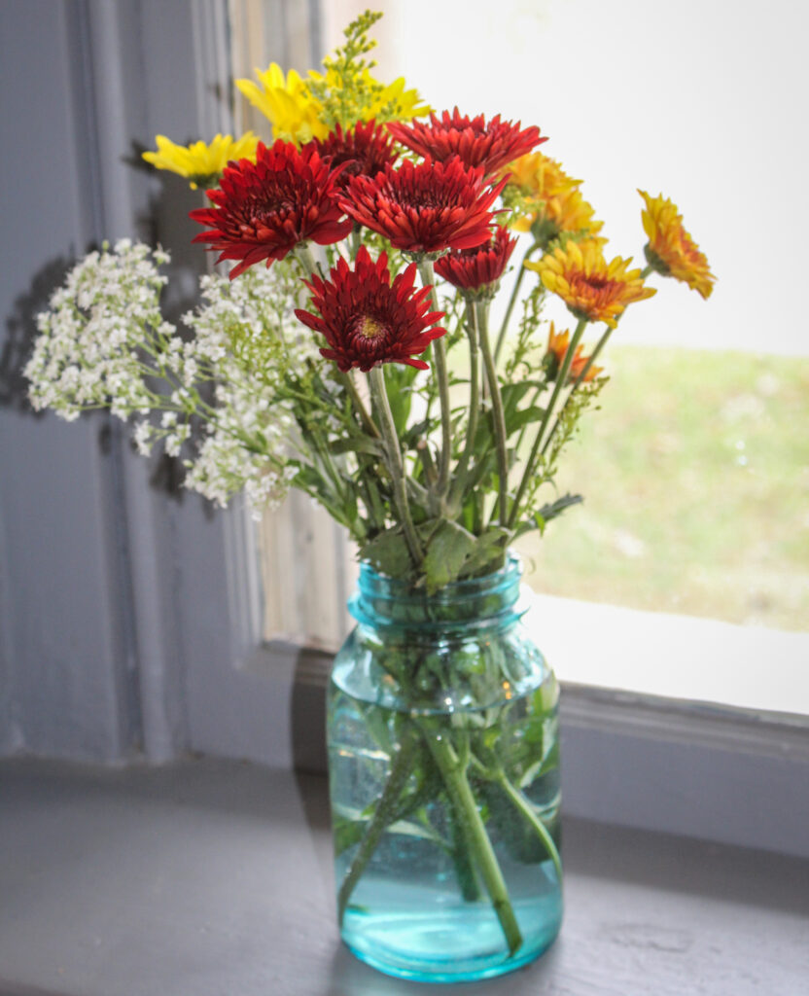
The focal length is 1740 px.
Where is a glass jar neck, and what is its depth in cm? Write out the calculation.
Position in the image: (439, 606)
Edge pixels: (349, 606), (518, 597)
Span in the image = sqrt((518 - 349)**2 + (606 - 597)**2) = 169 px
Physical span ~ 7.0 cm
Depth = focal length * physical span / span in the image = 1740 * 7.0 / 169 = 72.1 cm
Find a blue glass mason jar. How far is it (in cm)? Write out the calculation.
Position in the image: (444, 781)
Edge pixels: (439, 592), (453, 978)
Span in the image = sqrt((453 - 439)**2 + (978 - 592)**2) = 386 px
Physical span ~ 16.4 cm
Depth = focal length * physical span / span in the image = 1740 * 16.4 / 386 = 73.9 cm
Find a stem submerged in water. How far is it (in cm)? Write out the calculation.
Position in the image: (474, 835)
Edge pixels: (429, 729), (518, 948)
Span in the image = sqrt((518 - 429)**2 + (948 - 729)**2) = 236 px
Physical span ~ 9.9 cm
Depth = focal length * physical span / span in the image = 1740 * 9.9 / 236 = 73.0 cm
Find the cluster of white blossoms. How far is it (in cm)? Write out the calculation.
Position in the image: (176, 373)
Edge pixels: (51, 301), (294, 424)
Span in the image = sqrt((294 - 51)**2 + (424 - 301)**2) = 272 px
Physical span ~ 11.4 cm
Depth = focal length * physical span / span in the image = 1740 * 11.4 / 272 = 72.9 cm
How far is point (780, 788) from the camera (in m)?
0.84
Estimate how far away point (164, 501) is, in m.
0.93
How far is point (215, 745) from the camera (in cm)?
97.4
